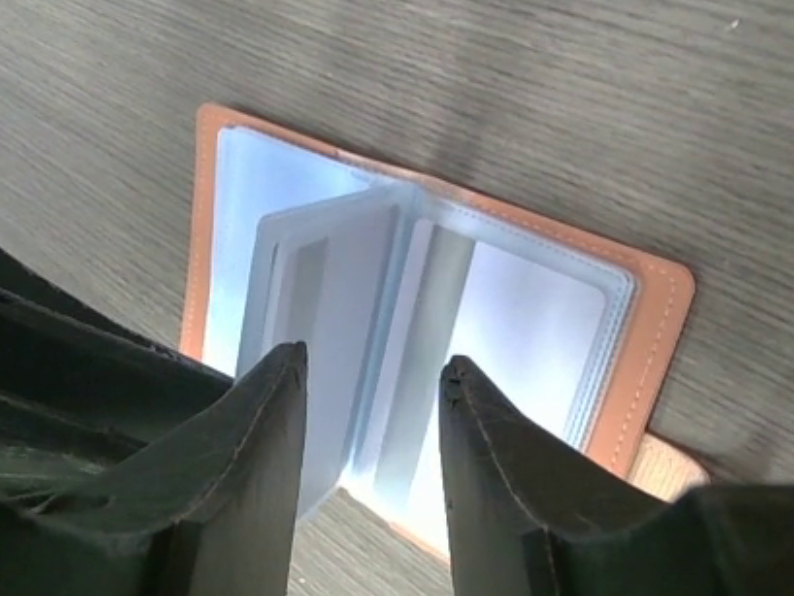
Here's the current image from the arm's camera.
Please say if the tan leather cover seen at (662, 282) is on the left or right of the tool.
right
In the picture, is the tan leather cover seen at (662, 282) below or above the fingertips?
above
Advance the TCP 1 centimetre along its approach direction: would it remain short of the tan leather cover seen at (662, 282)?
yes
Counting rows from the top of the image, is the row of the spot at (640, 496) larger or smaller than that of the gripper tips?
larger
